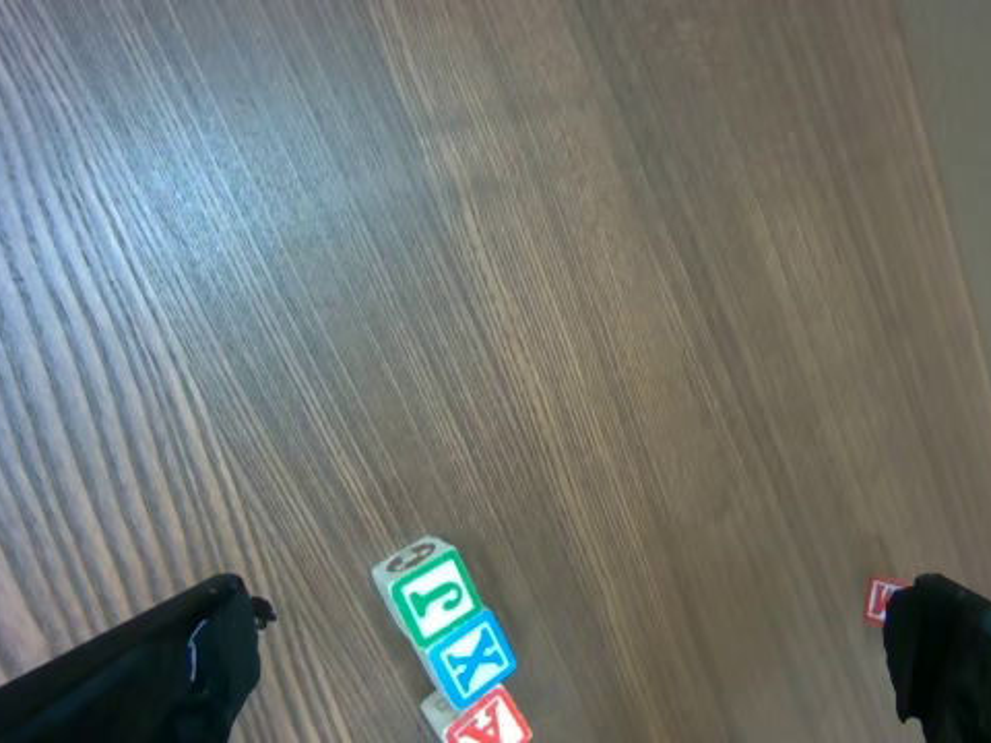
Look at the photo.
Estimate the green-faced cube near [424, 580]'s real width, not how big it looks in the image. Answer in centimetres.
The green-faced cube near [424, 580]: about 3.2 centimetres.
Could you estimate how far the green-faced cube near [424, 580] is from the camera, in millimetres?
That's 258 millimetres.
